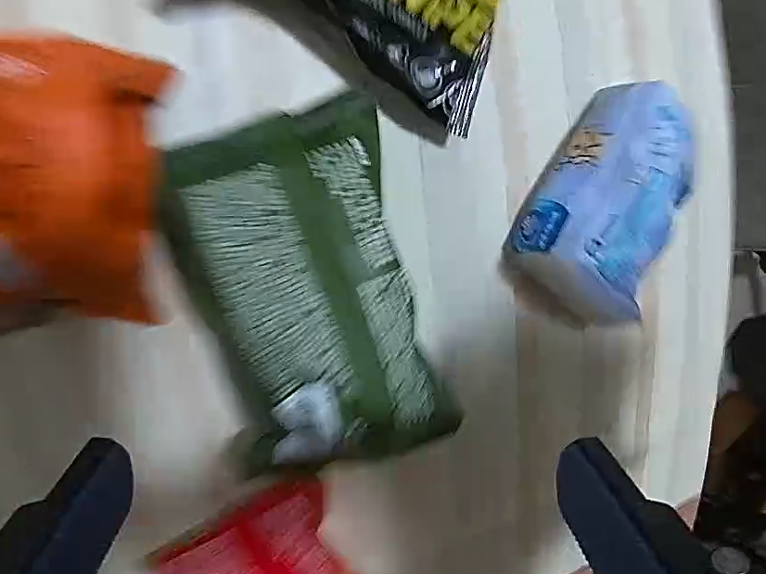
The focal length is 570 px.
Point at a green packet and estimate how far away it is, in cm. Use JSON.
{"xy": [311, 272], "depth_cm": 16.6}
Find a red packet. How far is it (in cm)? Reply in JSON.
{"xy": [283, 570], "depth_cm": 19.3}
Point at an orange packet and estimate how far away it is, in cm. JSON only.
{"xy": [42, 170], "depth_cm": 12.6}
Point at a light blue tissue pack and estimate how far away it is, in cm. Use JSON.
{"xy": [607, 197], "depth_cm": 20.1}
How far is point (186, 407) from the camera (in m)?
0.19
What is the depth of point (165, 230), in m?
0.17
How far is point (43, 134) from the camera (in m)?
0.13
